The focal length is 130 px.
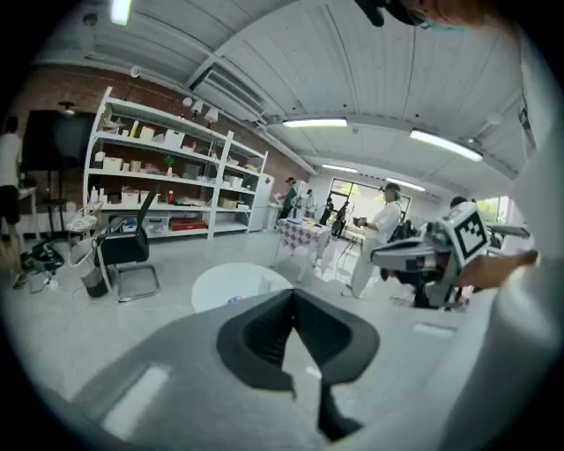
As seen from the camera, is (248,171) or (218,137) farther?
(248,171)

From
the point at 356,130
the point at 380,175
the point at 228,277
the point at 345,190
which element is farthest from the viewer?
the point at 345,190

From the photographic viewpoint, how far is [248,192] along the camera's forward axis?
2825mm

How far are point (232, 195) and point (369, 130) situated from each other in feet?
11.029

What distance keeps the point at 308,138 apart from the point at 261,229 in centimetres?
289.7

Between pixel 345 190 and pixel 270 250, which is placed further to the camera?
pixel 345 190

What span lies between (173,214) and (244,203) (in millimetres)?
1601

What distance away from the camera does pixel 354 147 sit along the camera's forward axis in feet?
9.886

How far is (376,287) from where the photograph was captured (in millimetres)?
2065

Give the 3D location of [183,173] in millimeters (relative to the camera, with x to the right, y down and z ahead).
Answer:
(-1603, -781, 1699)

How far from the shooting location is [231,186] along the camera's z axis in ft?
8.269

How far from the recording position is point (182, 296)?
102.3cm

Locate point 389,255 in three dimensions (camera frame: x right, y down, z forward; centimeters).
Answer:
(17.5, 5.5, 19.2)

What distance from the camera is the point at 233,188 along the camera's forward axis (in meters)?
2.504

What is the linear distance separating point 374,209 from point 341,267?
11.356 feet

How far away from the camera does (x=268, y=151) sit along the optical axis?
3.566m

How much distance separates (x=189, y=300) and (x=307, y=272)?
1.706m

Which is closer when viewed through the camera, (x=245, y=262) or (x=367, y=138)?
(x=245, y=262)

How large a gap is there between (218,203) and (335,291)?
266.3 centimetres

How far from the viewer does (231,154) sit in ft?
8.861

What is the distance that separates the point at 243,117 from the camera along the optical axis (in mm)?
2308

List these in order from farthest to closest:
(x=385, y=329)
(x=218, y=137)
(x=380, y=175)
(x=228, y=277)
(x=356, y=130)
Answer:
(x=380, y=175)
(x=356, y=130)
(x=218, y=137)
(x=385, y=329)
(x=228, y=277)

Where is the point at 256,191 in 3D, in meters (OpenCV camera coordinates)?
(-0.689, -0.752, 2.993)
